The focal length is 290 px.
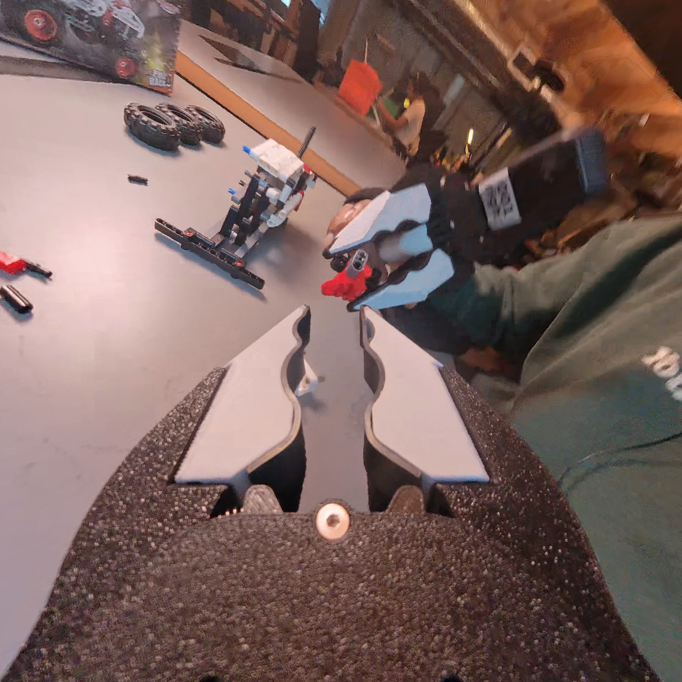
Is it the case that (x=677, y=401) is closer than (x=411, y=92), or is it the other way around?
(x=677, y=401)

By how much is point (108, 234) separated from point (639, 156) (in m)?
7.065

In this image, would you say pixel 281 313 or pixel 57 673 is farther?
pixel 281 313

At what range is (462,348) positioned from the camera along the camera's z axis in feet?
1.380

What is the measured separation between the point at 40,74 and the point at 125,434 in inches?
16.79

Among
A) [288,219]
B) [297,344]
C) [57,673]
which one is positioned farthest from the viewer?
[288,219]

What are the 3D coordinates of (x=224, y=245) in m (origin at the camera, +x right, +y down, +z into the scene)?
(-0.119, -0.097, 0.292)

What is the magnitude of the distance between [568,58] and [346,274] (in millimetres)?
6910

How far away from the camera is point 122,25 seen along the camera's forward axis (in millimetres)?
359

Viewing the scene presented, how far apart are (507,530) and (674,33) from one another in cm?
492.7

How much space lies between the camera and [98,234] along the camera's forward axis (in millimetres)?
218

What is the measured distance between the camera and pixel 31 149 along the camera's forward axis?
0.235 metres

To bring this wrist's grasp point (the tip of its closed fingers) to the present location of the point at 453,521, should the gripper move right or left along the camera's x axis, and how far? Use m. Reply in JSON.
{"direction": "right", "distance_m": 0.021}

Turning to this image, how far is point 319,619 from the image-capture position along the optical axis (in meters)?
0.041

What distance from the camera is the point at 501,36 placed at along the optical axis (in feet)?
14.566

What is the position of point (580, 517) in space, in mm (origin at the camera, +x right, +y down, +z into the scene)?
(166, 122, 198)

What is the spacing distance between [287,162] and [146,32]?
313 mm

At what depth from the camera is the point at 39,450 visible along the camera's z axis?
12.7 cm

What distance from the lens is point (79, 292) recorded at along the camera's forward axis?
0.182m

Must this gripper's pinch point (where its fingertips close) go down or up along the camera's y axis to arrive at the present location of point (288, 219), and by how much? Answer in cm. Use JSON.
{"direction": "up", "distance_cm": 14.8}

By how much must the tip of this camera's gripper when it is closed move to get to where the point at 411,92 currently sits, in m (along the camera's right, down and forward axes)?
(1.056, -3.687, 4.110)

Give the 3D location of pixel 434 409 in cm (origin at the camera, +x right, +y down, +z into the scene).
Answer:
(2.7, 1.9, 8.1)

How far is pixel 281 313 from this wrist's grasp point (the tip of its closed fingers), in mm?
137

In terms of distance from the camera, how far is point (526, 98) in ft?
14.857

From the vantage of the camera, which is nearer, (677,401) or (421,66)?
(677,401)

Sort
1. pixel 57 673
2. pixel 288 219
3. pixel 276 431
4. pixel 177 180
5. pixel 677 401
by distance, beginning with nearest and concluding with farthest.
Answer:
pixel 57 673, pixel 276 431, pixel 677 401, pixel 177 180, pixel 288 219

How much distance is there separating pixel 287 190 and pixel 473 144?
6.154 m
